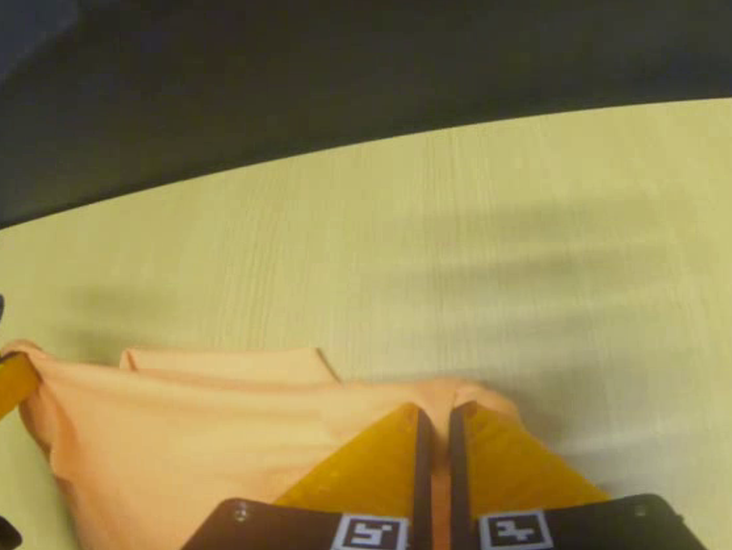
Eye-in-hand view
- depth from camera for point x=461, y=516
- Approximately 8.1 centimetres
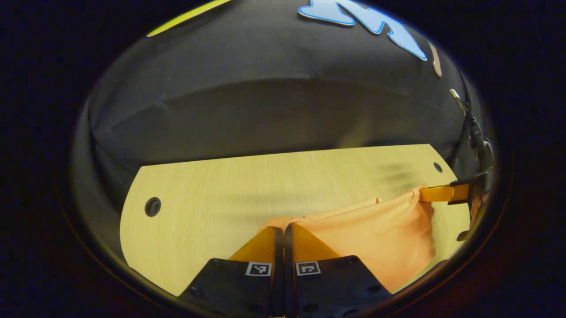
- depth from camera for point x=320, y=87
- Approximately 26.1 centimetres
